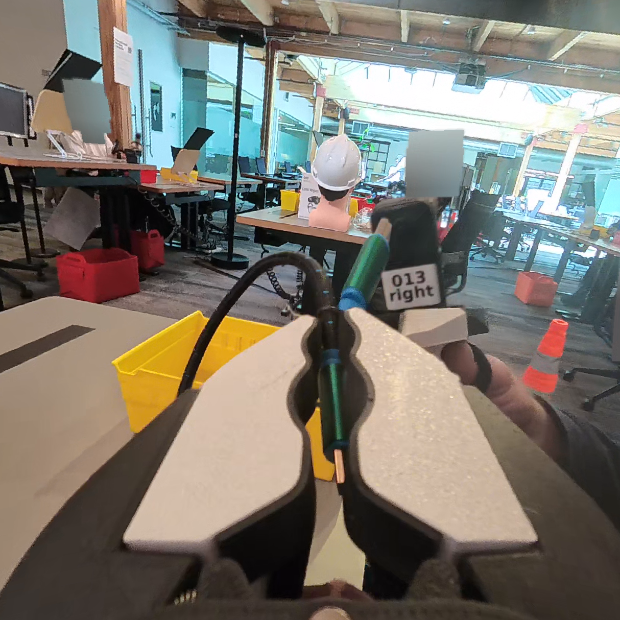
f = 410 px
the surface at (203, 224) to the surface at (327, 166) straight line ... 11.0 ft.
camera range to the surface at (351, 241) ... 6.1 ft.
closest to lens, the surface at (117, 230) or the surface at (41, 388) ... The surface at (41, 388).
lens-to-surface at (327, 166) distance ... 5.8 ft.
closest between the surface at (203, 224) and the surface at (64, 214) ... The surface at (64, 214).
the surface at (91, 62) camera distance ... 8.2 ft.
